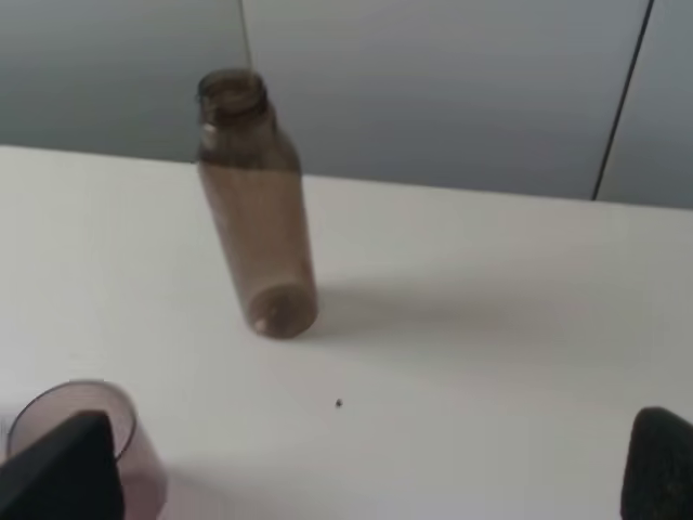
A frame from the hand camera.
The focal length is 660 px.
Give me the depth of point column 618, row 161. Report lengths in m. 0.728
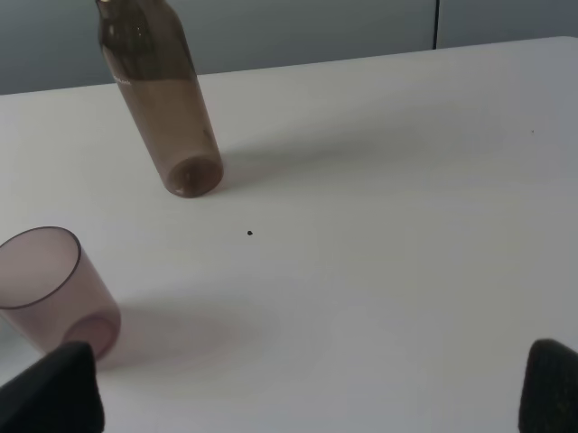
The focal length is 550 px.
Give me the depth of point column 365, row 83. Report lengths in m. 0.616
